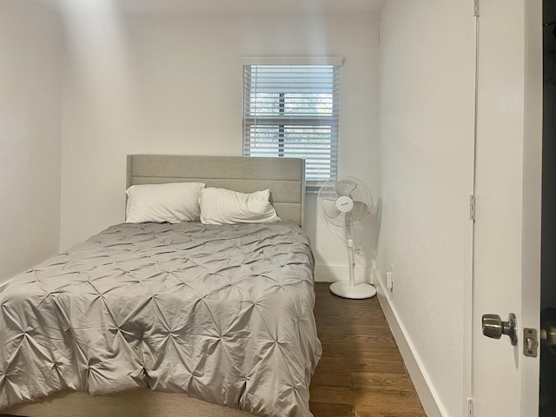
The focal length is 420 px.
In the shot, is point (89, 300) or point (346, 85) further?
point (346, 85)

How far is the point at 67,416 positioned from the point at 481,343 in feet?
5.63

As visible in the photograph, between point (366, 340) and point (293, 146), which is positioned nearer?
point (366, 340)

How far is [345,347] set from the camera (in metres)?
2.75

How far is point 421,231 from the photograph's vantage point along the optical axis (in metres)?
2.25

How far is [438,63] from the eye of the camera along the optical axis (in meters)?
1.98

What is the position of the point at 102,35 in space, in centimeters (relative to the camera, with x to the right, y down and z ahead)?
(-167, -165, 403)

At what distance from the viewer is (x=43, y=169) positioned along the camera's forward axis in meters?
3.86

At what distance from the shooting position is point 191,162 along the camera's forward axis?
392cm

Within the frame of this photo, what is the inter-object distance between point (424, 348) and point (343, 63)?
268cm

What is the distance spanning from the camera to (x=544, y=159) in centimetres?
85

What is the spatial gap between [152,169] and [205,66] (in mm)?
1093

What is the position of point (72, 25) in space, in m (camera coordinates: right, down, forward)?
(-1.95, -1.74, 4.02)

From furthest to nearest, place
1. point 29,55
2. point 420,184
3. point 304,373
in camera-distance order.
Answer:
point 29,55 → point 420,184 → point 304,373

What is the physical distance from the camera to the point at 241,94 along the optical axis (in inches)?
157

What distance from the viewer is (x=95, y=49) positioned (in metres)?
4.04

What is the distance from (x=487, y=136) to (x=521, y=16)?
1.22 feet

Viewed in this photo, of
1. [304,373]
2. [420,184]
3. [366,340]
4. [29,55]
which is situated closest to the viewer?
[304,373]

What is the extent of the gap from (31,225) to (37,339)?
2.27 metres

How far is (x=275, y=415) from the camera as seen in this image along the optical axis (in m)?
1.68

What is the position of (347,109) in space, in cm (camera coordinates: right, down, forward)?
(64, -92, 395)

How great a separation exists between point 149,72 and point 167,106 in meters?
0.36

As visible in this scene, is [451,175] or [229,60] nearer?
[451,175]
